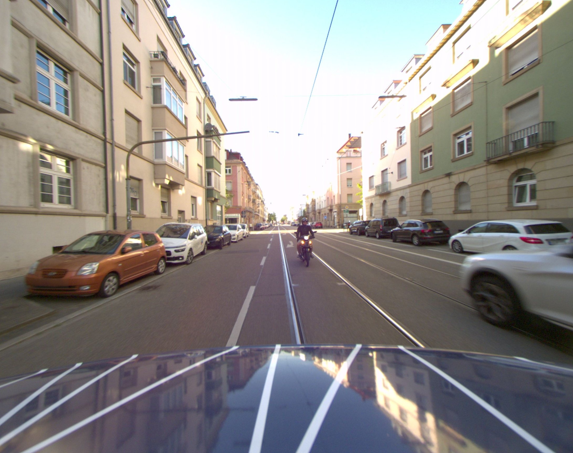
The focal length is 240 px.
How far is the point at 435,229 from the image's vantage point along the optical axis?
46.6ft

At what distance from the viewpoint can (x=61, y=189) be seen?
332 inches

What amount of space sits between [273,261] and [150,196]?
8898 millimetres

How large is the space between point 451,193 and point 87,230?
21486 mm

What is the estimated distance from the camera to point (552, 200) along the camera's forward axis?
36.7ft

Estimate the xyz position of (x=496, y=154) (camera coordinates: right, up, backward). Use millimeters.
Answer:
(11839, 4064, -13891)

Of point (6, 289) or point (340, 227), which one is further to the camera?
point (340, 227)

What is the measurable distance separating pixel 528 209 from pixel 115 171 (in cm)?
2045

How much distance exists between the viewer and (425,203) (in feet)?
68.8

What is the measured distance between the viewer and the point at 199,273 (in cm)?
843

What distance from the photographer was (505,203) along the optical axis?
44.1 feet

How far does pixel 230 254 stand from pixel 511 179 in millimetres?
15614

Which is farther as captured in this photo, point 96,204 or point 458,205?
point 458,205

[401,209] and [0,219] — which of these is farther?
[401,209]

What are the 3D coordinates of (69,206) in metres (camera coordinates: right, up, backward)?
(-8.05, 0.75, -8.56)

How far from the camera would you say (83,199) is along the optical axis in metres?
8.95

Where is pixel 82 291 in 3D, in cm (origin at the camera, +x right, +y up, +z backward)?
(-422, -134, -478)

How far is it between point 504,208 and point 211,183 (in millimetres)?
25519

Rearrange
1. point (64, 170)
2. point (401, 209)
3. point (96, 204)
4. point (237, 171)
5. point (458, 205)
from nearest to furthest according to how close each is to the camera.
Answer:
1. point (64, 170)
2. point (96, 204)
3. point (458, 205)
4. point (401, 209)
5. point (237, 171)

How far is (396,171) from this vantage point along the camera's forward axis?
83.3 ft

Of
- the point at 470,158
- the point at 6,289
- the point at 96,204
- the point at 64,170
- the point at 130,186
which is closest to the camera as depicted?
the point at 6,289

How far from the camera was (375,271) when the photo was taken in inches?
321

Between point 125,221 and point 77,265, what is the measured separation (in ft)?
22.2
